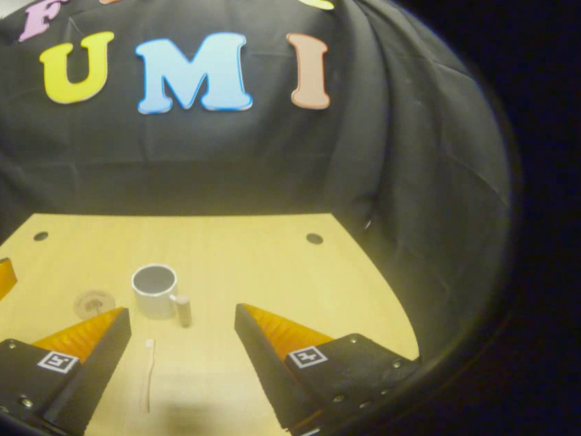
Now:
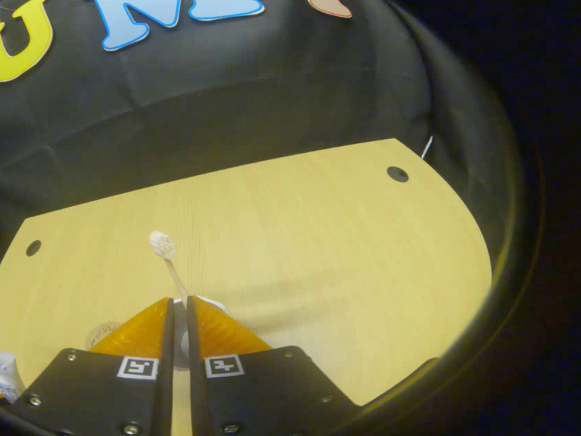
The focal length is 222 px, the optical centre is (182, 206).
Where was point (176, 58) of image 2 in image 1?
[182, 135]
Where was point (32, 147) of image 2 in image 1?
[60, 162]
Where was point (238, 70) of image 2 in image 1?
[219, 151]
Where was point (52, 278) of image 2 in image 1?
[53, 258]
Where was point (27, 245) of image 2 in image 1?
[35, 233]
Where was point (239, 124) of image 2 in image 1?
[209, 187]
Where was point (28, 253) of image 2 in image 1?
[35, 239]
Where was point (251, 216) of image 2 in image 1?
[198, 246]
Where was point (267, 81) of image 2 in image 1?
[236, 162]
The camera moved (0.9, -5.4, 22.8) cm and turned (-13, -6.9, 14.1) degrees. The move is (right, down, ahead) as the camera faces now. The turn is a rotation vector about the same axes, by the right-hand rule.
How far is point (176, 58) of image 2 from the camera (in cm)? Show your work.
Same point in image 1: (182, 135)
Lens distortion: too large to triangulate
Depth by eye: about 35.6 cm
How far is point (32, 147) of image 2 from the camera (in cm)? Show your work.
Same point in image 1: (60, 162)
Lens distortion: too large to triangulate
Depth by eye: about 51.4 cm
